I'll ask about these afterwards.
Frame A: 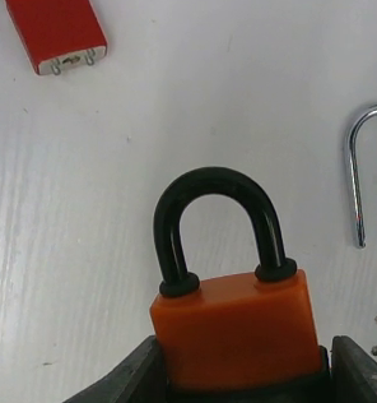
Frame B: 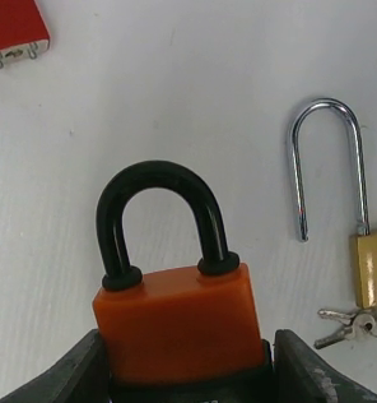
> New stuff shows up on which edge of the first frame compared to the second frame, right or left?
left
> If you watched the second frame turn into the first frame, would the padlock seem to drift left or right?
right
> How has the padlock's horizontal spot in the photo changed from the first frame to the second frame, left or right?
left
